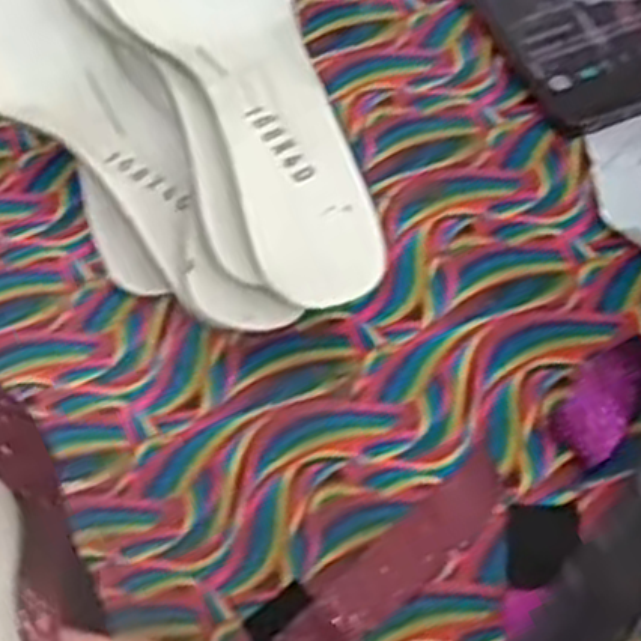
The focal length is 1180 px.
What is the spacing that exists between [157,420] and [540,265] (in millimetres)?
175

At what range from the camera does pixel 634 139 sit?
0.541 meters

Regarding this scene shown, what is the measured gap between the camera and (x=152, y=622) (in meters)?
0.433

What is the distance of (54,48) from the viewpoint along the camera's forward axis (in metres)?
0.530

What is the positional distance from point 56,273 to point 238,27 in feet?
0.449

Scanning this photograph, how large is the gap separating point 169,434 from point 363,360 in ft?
0.277

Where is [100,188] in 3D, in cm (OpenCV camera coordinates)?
(-9.5, -5.7, 50.5)

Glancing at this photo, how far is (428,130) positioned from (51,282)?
0.186 meters

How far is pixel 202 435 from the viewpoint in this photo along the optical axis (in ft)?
1.554

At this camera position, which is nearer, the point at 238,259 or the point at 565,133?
the point at 238,259

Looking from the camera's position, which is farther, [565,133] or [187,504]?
[565,133]

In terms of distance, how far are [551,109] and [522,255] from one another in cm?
7.8

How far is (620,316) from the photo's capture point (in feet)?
1.615

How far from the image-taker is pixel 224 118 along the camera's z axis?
50.5 centimetres

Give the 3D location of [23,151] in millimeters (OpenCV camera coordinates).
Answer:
(-141, -80, 554)

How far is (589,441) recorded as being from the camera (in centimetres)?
45.8

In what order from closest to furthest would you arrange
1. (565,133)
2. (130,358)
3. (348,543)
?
(348,543), (130,358), (565,133)

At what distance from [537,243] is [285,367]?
4.90 inches

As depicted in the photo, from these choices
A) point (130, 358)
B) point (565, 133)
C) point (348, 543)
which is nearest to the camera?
point (348, 543)

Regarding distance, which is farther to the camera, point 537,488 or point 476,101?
point 476,101

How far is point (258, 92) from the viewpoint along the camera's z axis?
0.512 meters

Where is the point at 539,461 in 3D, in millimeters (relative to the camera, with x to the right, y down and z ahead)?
(84, 54, 463)

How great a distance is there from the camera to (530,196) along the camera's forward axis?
52.9cm
